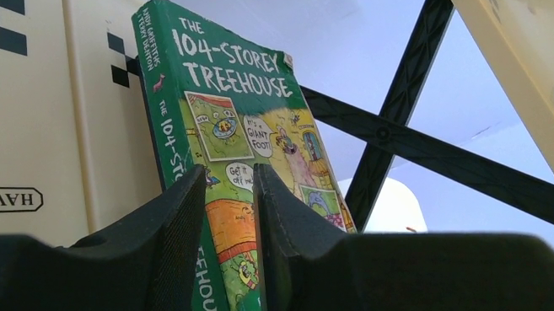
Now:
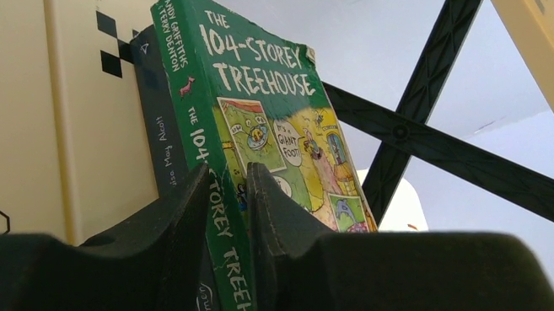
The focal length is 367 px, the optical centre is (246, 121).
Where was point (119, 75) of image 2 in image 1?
[127, 85]
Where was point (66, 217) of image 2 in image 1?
[85, 197]
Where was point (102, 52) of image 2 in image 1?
[112, 66]
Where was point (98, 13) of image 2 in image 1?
[108, 34]
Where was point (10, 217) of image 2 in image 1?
[43, 194]
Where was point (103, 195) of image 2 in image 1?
[115, 182]
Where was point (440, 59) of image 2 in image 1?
[417, 66]
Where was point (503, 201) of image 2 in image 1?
[503, 205]
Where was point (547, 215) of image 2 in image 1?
[515, 203]
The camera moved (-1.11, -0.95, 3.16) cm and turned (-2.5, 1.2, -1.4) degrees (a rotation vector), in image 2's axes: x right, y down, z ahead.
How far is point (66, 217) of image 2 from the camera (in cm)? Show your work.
In image 1: (85, 197)
Lens distortion: small
Corrected for the turn = (85, 197) rotated by (2.5, -1.2, 1.4) degrees = (75, 177)
Shift in y = 177 − 217 = -40 px
Pixels from centre = 177 − 121 = 56 px
Depth = (focal length × move down − pixels from centre × move ahead) / shift = (367 × (-0.95) − 56 × 3.16) / (-40) = (-348.65 − 176.96) / (-40) = -525.61 / (-40) = 13.1 cm
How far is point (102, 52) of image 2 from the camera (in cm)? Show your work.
In image 1: (112, 66)
Lens distortion: small
Corrected for the turn = (112, 66) rotated by (2.5, -1.2, 1.4) degrees = (104, 46)
Shift in y = 46 − 52 = -6 px, too small to triangulate
Estimated depth ≈ 18.5 cm
